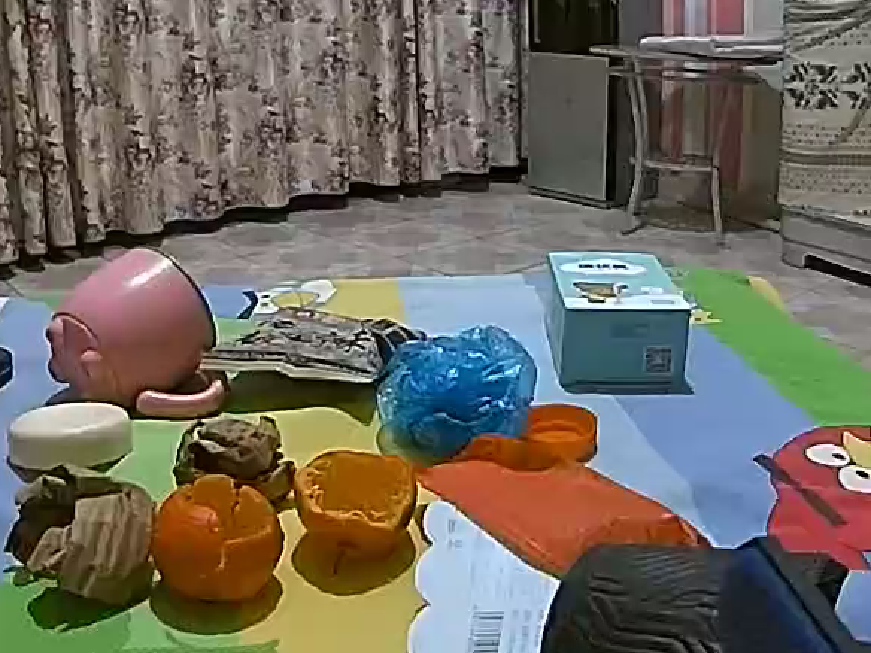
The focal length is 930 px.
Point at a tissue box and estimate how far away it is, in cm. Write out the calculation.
Location: (615, 324)
Endpoints: (546, 323), (691, 323)
Span in pixels = 691 - 546 = 145 px
Physical span ≈ 8.1 cm
Depth = focal length × physical span / span in pixels = 930 × 8.1 / 145 = 52.0 cm
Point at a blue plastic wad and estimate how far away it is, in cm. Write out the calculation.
Location: (458, 391)
Endpoints: (376, 410), (539, 379)
Span in pixels = √((539 - 376)² + (410 - 379)²) = 166 px
Physical span ≈ 7.8 cm
Depth = focal length × physical span / span in pixels = 930 × 7.8 / 166 = 43.7 cm
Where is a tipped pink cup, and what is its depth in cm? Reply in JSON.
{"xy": [130, 339], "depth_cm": 47.3}
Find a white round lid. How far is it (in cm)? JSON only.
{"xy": [70, 439], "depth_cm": 40.5}
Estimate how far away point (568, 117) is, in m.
3.025
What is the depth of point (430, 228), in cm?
275.6
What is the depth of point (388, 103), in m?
3.033
